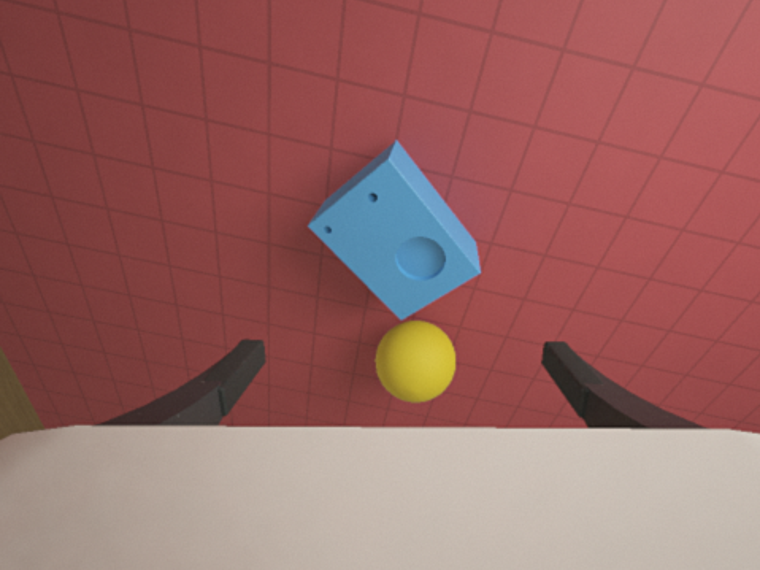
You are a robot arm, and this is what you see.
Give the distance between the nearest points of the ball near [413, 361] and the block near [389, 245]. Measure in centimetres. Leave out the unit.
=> 1.9
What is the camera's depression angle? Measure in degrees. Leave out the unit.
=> 56
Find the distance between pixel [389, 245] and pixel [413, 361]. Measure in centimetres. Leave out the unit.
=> 9.3
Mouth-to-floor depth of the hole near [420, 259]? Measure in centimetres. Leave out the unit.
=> 0.5
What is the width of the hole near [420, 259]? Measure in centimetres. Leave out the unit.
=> 3.3
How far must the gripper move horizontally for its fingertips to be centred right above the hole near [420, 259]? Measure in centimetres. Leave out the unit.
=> 4.3
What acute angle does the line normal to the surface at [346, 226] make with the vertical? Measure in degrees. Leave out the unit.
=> 0
